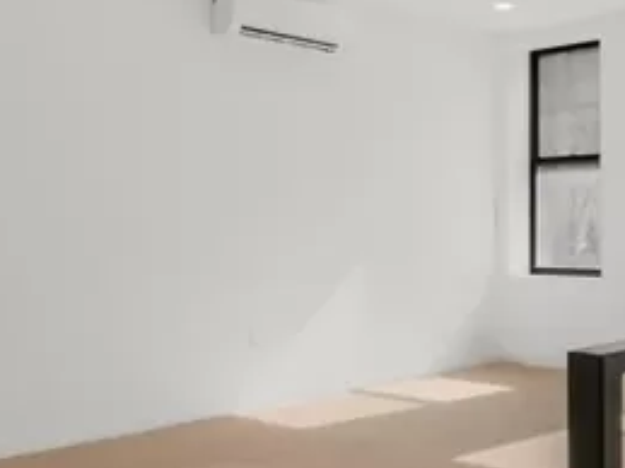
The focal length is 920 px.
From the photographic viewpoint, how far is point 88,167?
5178 mm

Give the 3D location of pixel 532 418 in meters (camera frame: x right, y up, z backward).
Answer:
(1.29, -1.09, -5.26)

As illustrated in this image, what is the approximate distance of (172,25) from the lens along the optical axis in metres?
5.47

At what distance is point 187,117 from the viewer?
5.56 metres

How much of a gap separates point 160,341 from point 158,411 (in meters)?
0.39

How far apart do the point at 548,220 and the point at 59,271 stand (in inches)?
154

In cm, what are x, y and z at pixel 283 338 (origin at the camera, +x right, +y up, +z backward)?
(-16, -68, -605)

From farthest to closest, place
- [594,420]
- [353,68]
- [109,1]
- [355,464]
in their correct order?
1. [353,68]
2. [109,1]
3. [355,464]
4. [594,420]

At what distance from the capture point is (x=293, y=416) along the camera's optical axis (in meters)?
5.69

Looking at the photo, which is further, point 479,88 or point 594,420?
point 479,88

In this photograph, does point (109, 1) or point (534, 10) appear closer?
point (109, 1)

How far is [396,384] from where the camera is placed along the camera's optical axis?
661cm

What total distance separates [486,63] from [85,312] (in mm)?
3859

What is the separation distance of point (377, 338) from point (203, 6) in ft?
8.31

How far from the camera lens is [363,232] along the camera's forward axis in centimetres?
650

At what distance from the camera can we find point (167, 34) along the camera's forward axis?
5.46 m

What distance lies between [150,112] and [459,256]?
280cm

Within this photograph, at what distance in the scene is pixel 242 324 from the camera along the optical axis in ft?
19.1

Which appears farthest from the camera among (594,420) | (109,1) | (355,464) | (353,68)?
(353,68)

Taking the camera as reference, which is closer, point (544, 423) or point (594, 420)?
point (594, 420)

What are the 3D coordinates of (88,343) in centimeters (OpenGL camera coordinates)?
(-113, -58, -518)

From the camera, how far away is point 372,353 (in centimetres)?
657

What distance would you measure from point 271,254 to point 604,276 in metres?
2.52
